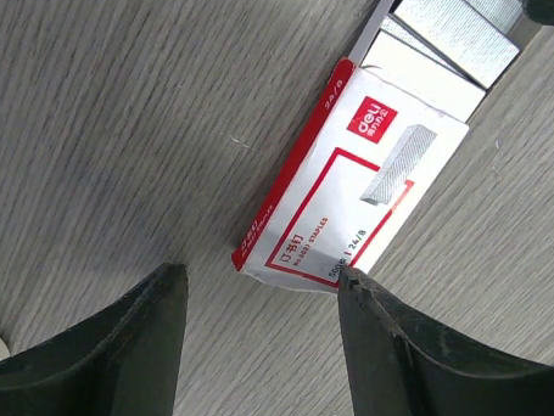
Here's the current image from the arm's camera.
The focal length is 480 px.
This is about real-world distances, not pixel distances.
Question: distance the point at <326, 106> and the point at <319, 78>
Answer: 1.0 centimetres

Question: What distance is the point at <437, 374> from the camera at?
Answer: 6.5 centimetres

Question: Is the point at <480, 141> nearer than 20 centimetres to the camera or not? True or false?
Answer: True

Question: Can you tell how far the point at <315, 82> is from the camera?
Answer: 12.9 centimetres

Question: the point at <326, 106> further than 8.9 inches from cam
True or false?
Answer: False

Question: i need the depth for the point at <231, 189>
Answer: 14.1 centimetres

